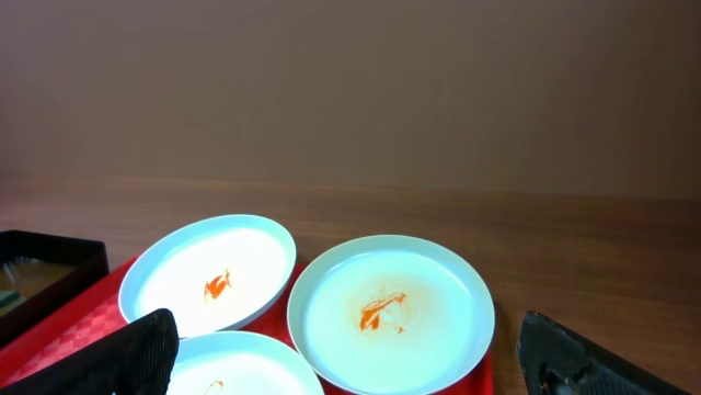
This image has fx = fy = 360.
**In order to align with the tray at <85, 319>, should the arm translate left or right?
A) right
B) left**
B

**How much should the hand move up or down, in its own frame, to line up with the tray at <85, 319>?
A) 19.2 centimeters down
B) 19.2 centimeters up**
A

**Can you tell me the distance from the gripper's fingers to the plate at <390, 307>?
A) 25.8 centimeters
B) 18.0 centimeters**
A

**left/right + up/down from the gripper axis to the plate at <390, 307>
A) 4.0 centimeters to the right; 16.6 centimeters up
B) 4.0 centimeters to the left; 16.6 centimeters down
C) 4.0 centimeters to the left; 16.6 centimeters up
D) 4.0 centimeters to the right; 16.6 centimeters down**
D

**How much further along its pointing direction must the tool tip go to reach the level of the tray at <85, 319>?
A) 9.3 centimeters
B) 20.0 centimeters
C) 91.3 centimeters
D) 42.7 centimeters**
B

